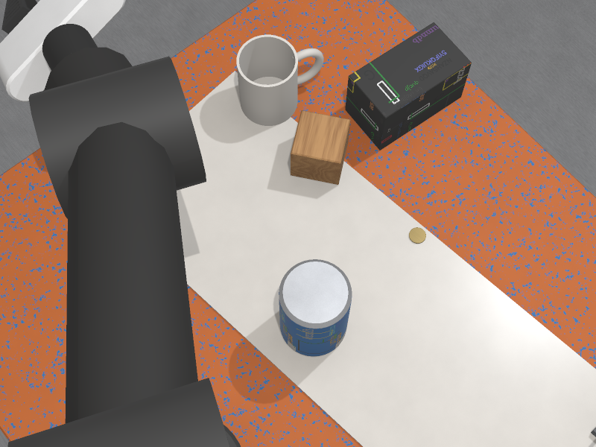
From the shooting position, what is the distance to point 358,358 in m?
1.075

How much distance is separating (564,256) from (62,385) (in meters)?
0.581

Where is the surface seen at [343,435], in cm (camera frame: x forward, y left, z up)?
(104.4, -4.9, -22.5)

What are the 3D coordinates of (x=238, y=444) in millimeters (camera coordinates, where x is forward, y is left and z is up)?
(1007, 61, -226)

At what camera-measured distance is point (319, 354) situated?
41.92 inches

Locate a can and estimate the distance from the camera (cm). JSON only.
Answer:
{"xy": [314, 307], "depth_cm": 98.2}

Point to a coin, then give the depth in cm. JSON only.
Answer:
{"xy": [417, 235], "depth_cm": 113.1}

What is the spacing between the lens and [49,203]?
1.149 metres

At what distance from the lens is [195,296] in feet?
3.625

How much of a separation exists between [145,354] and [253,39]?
669 mm

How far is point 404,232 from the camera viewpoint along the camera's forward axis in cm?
113.4

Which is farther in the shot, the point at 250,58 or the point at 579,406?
the point at 250,58

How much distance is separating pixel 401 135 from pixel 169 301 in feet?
2.176

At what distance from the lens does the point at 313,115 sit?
112.9 cm

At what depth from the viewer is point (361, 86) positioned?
1.123 m

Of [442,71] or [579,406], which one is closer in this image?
[579,406]

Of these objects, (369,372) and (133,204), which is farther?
(369,372)

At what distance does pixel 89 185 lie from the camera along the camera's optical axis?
635mm

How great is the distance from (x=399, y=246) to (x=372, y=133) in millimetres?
142
